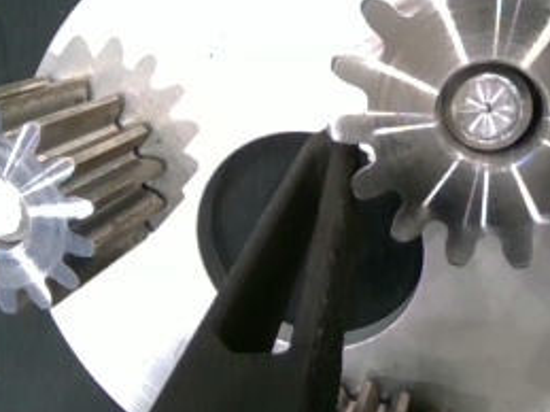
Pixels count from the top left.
> For this photo, is the spot at pixel column 497, row 177 or the spot at pixel column 168, row 285 closer to the camera?
spot at pixel column 497, row 177
> Report the depth value at the spot at pixel column 315, row 402. Measure in mm.
81
> What's the depth to the larger gear at column 502, row 109? Measure in mm.
94
> Kindly provide the distance between the spot at pixel column 417, row 187 and the larger gear at column 502, row 109. Measure in mm.
17
> What is the true 3D distance from the spot at pixel column 281, row 260 to the spot at pixel column 497, row 177? Measure in mm.
33
> What's the length of the vector from the spot at pixel column 168, row 285 to the spot at pixel column 315, row 402? Measure in mm.
93
